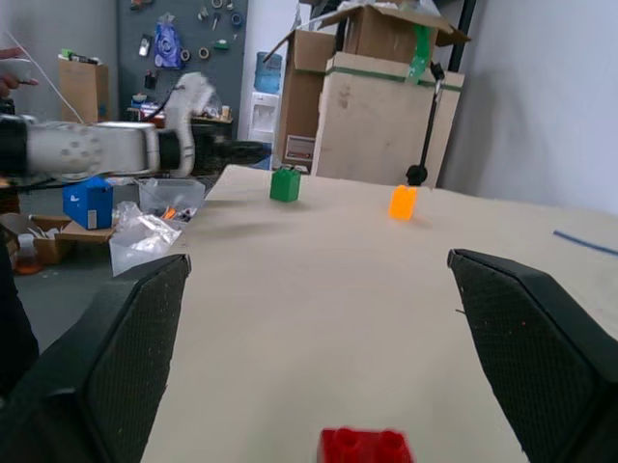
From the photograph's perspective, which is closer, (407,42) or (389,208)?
(389,208)

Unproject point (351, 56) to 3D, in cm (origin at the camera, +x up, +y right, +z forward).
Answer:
(54.6, 15.6, 119.1)

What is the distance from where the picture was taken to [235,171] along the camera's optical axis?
67.6 cm

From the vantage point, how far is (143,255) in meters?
1.51

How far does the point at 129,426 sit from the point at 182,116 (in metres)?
0.41

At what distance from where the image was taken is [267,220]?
456 mm

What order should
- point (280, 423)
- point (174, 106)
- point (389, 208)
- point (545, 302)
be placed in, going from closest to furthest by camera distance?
1. point (545, 302)
2. point (280, 423)
3. point (174, 106)
4. point (389, 208)

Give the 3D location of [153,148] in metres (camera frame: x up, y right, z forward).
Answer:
(0.087, -0.158, 0.402)

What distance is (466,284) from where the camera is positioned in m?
0.10

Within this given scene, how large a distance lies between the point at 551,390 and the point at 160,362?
0.08 metres

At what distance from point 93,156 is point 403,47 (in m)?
1.13

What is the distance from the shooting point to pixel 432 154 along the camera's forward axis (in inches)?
51.13

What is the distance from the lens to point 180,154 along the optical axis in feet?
1.40

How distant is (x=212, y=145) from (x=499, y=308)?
44.1 centimetres

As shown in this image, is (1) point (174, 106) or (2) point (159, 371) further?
(1) point (174, 106)

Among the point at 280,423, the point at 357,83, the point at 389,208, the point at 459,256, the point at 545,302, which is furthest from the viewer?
the point at 357,83

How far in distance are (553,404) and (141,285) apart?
0.08 m

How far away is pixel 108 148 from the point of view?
0.38 meters

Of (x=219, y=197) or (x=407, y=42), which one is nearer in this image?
(x=219, y=197)

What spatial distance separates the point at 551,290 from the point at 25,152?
1.364ft

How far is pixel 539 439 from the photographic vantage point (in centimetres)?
6.8

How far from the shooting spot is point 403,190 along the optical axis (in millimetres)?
549

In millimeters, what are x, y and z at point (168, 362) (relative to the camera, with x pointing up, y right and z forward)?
(-31, -31, 89)
